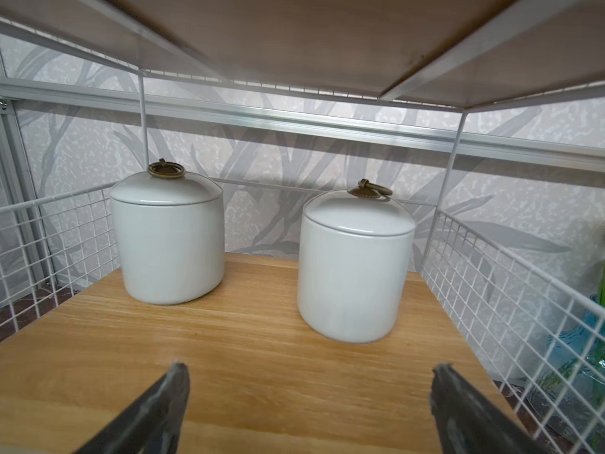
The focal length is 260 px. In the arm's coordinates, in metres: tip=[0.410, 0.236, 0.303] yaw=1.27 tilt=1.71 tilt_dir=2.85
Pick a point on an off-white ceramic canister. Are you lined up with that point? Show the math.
Off-white ceramic canister: at (167, 204)
Where the gripper would land if lowered straight down: below the image
Offset right in the image ≈ -0.097 m
Offset up in the image ≈ 0.086 m
Image right, in the arm's axes = (cos(yaw), sin(yaw)) = (cos(1.27), sin(1.27)) = (0.296, 0.955)
Image up, in the arm's axes = (-sin(yaw), cos(yaw)) = (-0.955, 0.296)
Move = offset right · image right + offset up · image up = -0.097 · (0.296, 0.955) + 0.086 · (-0.955, 0.296) = (-0.111, -0.067) m
Goal = tip + move = (0.410, 0.236) + (-0.111, -0.067) = (0.299, 0.169) m
Length of the move = √((-0.111)² + (-0.067)²) = 0.130 m
Lined up (within 0.02 m)? 0.130 ≥ 0.02, so no
